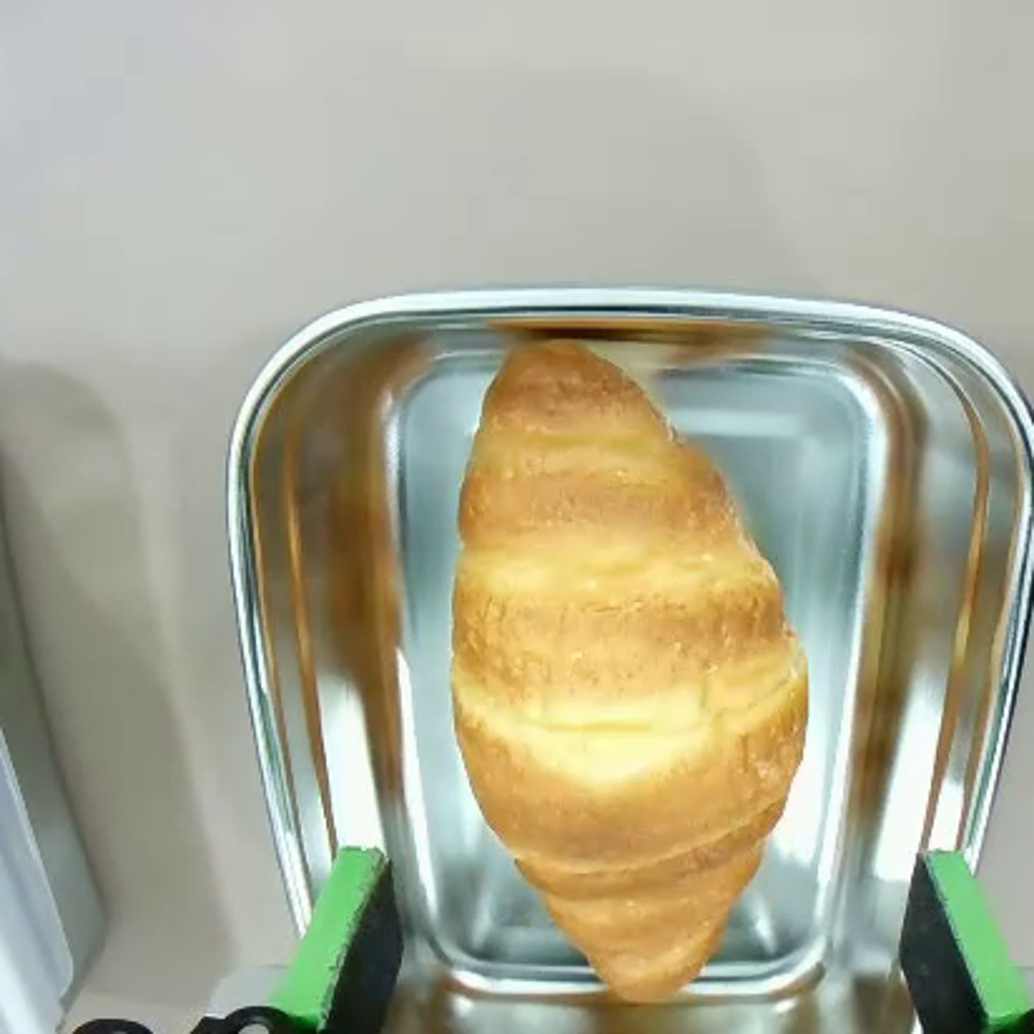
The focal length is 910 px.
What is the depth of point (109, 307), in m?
0.169
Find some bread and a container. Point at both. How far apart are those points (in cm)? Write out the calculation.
Bread: pixel (628, 658), depth ≈ 14.9 cm
Container: pixel (874, 440), depth ≈ 17.6 cm
Offset across the image ≈ 6.4 cm
Depth offset = 17.6 − 14.9 = 2.7 cm
Distance = √(offset across the image² + depth offset²) = √(6.4² + 2.7²) = 6.9 cm
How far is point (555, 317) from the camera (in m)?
0.127
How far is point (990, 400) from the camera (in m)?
0.132
